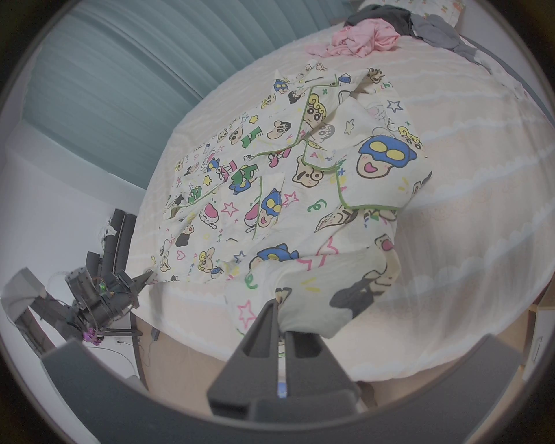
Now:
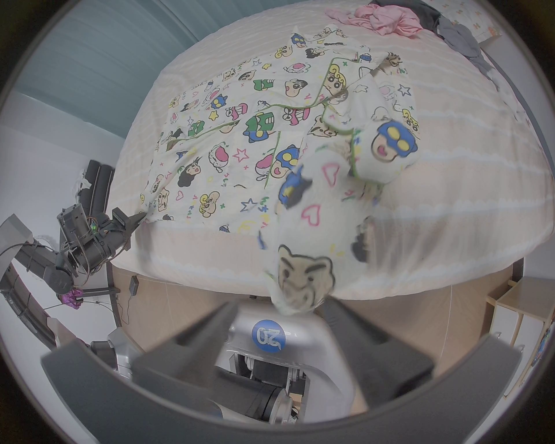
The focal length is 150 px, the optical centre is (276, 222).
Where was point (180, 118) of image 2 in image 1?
[183, 183]
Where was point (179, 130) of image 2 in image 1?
[181, 196]
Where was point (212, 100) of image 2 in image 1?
[208, 164]
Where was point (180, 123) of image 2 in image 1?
[183, 188]
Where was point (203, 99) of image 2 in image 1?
[202, 162]
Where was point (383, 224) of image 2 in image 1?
[392, 305]
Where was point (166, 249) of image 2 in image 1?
[172, 314]
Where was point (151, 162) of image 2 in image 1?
[161, 224]
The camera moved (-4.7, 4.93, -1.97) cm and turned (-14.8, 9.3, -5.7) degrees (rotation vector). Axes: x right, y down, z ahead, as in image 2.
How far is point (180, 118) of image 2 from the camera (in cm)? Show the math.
In image 1: (183, 183)
Lens distortion: too large to triangulate
Estimated depth ≈ 31.3 cm
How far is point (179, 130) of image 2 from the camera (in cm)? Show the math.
In image 1: (181, 196)
Lens distortion: too large to triangulate
Estimated depth ≈ 29.3 cm
